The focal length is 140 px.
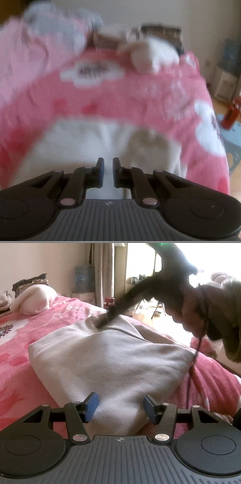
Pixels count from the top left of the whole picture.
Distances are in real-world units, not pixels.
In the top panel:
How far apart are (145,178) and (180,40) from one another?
840 mm

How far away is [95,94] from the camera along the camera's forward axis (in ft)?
1.292

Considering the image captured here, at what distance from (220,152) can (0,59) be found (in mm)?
790

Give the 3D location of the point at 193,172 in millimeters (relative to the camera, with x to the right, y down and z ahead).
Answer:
(126, 86, 206)

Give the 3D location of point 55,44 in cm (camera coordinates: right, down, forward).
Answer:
(-29.0, -35.8, 53.9)

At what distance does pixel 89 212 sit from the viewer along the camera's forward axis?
48 millimetres

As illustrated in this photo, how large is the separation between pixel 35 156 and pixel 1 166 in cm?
13.4

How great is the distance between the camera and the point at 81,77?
1.593ft

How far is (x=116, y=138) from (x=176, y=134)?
13.7 cm

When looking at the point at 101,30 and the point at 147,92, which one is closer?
the point at 147,92

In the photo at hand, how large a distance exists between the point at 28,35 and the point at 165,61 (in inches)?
24.80

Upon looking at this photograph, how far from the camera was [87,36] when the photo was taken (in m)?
0.705

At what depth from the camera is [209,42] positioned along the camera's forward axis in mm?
1170

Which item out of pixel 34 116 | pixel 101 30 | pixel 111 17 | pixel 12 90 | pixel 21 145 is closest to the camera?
pixel 21 145

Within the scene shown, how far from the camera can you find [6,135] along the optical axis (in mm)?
269

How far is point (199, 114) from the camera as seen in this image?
1.069 feet

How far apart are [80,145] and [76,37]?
0.658 m

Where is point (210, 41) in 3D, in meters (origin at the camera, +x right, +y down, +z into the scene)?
(1.012, -0.890, 1.160)

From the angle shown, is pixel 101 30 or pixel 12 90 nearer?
pixel 12 90

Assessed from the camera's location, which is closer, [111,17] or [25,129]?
[25,129]

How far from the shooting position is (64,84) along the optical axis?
444mm

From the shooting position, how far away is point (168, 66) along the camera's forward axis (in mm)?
517

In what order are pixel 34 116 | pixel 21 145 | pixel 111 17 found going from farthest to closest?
pixel 111 17 > pixel 34 116 > pixel 21 145
